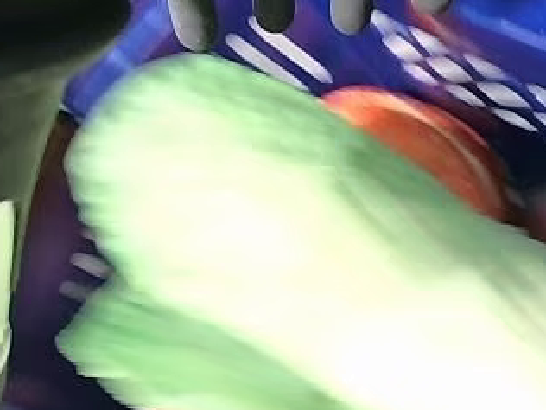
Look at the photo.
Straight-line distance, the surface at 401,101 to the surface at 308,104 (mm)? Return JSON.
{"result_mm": 113}
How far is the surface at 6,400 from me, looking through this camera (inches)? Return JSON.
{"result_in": 11.8}
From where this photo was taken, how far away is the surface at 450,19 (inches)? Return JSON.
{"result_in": 7.3}
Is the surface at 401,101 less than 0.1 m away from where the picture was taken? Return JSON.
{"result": false}
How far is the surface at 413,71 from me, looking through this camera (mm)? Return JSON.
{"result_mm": 248}
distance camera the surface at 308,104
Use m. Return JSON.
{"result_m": 0.168}
